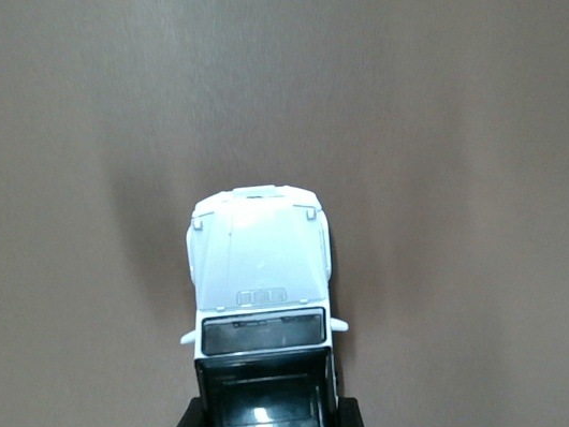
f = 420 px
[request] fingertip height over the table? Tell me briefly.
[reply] The fingertips are 19 mm off the table.
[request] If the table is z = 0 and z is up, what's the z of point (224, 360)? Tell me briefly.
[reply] Point (224, 360) is 39 mm above the table.
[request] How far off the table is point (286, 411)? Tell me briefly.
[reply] Relative to the table, the height of point (286, 411) is 41 mm.
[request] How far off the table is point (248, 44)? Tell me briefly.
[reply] Point (248, 44) is 0 mm above the table.
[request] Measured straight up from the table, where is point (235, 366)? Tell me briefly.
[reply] Point (235, 366) is 39 mm above the table.
